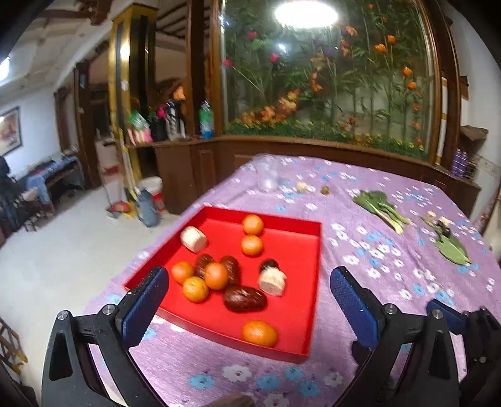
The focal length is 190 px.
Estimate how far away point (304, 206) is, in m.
0.44
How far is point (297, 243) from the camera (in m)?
0.32
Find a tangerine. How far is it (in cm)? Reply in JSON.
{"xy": [216, 277], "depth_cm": 22.1}
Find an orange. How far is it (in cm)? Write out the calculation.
Pixel: (195, 290)
Edge pixels: (185, 279), (205, 299)
Span in pixels = √((205 − 185)² + (299 − 279)²) = 28 px
Real span ≈ 3.4 cm
Distance = focal length × real span / span in pixels = 190 × 3.4 / 28 = 23.1 cm
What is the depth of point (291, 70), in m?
1.10
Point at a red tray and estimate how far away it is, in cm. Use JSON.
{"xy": [291, 242], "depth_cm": 32.7}
